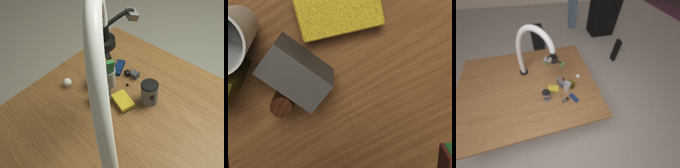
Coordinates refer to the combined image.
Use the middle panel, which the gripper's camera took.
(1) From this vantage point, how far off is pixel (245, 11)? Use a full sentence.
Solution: Pixel (245, 11) is at a depth of 384 mm.
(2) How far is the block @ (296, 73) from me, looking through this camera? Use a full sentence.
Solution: The block @ (296, 73) lies at roughly 375 mm from the camera.
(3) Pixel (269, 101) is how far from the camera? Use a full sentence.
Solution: Pixel (269, 101) is at a depth of 460 mm.
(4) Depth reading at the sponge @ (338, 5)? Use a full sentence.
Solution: The range from the camera to the sponge @ (338, 5) is 383 mm.
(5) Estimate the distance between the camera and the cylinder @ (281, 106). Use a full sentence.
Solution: From the viewpoint of this photo, the cylinder @ (281, 106) is 391 mm away.
